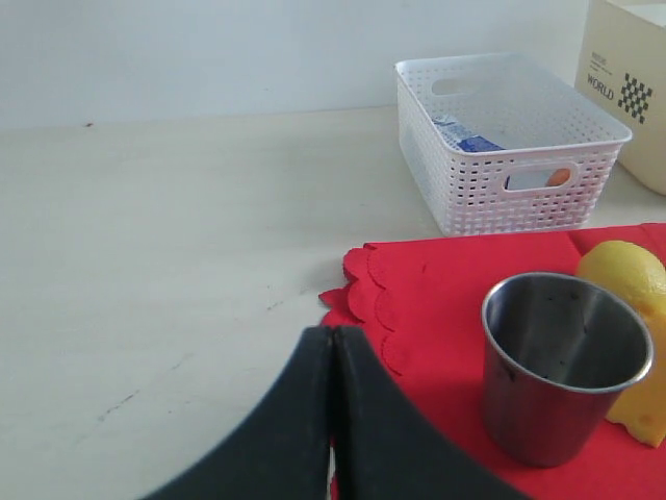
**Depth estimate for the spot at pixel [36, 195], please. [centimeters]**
52.4 centimeters.

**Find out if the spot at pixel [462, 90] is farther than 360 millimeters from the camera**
yes

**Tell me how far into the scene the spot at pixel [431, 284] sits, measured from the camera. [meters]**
About 0.382 meters.

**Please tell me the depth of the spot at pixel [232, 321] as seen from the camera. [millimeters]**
The depth is 374 millimeters.

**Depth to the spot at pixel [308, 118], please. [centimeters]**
Depth: 65.0 centimeters.

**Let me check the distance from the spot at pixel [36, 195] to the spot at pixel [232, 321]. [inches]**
~11.4 inches

